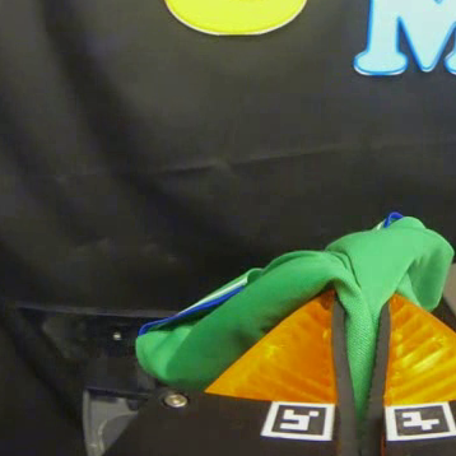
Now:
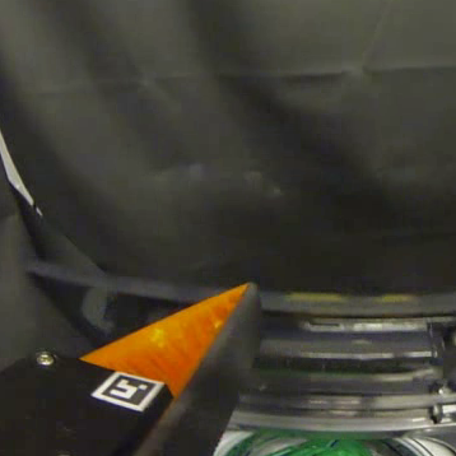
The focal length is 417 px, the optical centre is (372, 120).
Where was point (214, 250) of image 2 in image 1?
[127, 311]
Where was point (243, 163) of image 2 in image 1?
[141, 239]
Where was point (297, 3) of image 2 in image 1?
[169, 112]
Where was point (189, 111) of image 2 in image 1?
[95, 199]
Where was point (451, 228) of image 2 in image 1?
hidden
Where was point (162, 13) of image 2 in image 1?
[69, 123]
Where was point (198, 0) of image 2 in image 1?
[94, 113]
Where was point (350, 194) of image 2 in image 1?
[229, 260]
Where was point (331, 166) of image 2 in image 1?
[210, 238]
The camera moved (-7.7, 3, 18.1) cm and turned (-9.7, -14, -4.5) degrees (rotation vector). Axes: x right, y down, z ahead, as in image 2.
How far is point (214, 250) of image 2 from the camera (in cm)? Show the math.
In image 1: (127, 311)
Lens distortion: too large to triangulate
Estimated depth ~ 68.9 cm
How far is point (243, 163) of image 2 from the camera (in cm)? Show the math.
In image 1: (141, 239)
Lens distortion: too large to triangulate
Estimated depth ~ 64.3 cm
